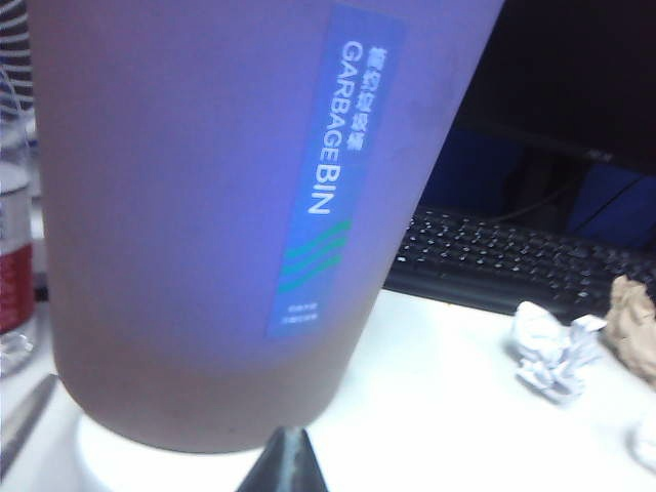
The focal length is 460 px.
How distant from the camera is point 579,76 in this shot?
0.46 m

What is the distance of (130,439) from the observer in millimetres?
222

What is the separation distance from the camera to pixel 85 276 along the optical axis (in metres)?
0.18

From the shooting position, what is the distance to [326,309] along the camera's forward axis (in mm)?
203

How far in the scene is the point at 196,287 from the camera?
0.574ft

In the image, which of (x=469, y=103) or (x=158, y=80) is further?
(x=469, y=103)

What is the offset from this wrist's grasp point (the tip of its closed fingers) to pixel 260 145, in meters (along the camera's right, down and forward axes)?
(-0.015, -0.071, 0.054)

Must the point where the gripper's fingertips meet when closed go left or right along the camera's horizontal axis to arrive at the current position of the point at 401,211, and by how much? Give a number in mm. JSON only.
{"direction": "right", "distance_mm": 37}

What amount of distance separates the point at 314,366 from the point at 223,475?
0.07 metres

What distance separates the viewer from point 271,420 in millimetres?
229

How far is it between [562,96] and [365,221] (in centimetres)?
38.2

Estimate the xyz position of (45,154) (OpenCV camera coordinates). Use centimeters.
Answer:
(-10.7, -3.4, 17.1)

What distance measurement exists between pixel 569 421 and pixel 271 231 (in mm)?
263

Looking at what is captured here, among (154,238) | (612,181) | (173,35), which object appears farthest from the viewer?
(612,181)

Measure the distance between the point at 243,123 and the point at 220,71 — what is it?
0.053 feet

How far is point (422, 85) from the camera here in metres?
0.16

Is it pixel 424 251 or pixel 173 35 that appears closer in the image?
pixel 173 35

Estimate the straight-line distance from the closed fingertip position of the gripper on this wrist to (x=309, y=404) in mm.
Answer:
155

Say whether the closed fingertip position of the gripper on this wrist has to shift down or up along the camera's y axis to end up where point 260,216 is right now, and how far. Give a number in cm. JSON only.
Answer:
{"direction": "up", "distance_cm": 4.9}

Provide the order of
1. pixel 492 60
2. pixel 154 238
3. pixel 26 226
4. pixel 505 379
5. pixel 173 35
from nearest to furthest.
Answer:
pixel 173 35, pixel 154 238, pixel 26 226, pixel 505 379, pixel 492 60

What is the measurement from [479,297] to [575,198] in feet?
0.81

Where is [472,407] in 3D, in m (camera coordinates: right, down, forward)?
(0.088, 0.104, 0.304)

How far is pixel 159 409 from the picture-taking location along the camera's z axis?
0.21 metres

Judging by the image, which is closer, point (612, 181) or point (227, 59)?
point (227, 59)

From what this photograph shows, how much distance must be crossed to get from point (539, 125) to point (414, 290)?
0.22 metres

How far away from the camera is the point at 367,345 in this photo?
33.6 cm

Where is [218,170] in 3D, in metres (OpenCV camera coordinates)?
(-0.038, -0.025, 0.152)
